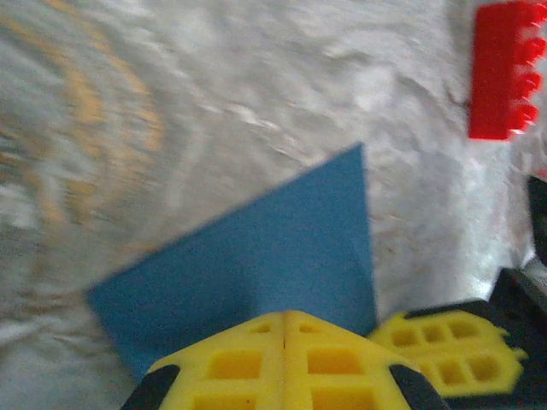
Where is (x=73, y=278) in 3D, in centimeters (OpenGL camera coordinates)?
(-4.0, -1.5, -6.6)

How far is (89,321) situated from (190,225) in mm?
29

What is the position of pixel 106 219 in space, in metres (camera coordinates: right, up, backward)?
(-0.035, -0.003, -0.068)

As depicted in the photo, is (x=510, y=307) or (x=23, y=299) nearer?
(x=23, y=299)

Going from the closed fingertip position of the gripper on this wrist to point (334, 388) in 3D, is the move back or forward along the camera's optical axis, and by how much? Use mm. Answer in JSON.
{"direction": "back", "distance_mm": 35}

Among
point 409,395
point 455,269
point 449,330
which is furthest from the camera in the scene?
point 455,269

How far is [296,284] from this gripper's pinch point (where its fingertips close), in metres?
0.021

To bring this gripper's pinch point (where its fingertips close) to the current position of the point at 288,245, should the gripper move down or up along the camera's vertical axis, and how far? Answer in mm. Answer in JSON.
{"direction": "up", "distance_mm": 23}

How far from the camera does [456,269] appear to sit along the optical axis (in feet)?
0.708

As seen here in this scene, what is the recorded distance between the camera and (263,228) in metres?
0.096

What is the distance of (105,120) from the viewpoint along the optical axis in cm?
6.3

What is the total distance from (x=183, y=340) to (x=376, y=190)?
0.088m

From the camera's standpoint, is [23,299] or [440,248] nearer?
[23,299]

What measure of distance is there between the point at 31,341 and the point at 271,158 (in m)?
0.067

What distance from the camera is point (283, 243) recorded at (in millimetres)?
103

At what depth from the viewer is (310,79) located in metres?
0.096

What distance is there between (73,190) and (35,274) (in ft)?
0.055

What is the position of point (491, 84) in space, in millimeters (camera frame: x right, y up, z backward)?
(104, 59, -162)

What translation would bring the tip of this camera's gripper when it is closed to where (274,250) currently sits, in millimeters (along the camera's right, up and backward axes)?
(-2, 21, -8)

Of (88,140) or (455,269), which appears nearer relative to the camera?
(88,140)

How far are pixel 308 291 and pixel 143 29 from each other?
9.0 centimetres

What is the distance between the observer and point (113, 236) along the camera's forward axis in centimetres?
6.9

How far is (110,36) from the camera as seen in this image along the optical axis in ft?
0.200

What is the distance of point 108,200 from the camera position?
0.220 ft

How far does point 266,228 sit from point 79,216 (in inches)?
1.89

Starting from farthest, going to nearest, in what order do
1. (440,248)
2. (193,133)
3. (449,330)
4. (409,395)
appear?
(440,248)
(449,330)
(193,133)
(409,395)

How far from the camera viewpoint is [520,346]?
0.407 feet
